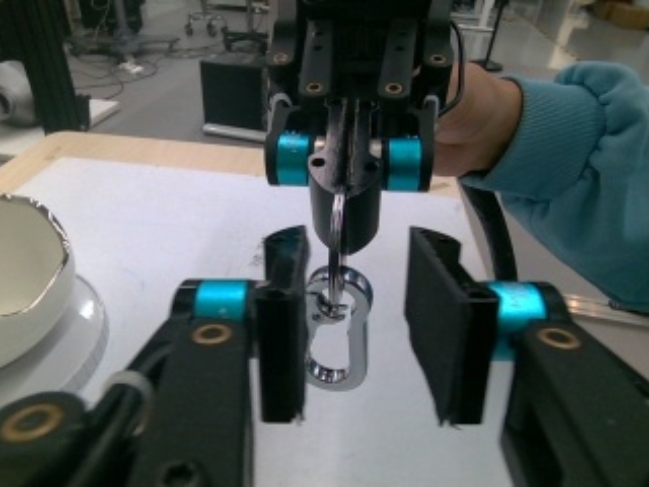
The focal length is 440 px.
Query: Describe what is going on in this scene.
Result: A black gripper with shiny blue parts reaches down from the top and holds a metal ring attached to a silver clip, while the open jaws of another gripper sit on either side in the foreground. A person's hand is by the upper gripper, and a light-coloured bowl stands on the left of the white-covered table. Behind the table is a grey floor with cables and equipment.
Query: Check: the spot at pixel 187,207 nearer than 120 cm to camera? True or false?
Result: True.
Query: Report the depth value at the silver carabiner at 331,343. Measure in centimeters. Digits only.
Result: 33.7
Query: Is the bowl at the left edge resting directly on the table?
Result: No, it is sitting on a white saucer or plate.
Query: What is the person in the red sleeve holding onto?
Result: The sleeve is actually blue, and the person's hand is behind the black gripper at the top of the view.
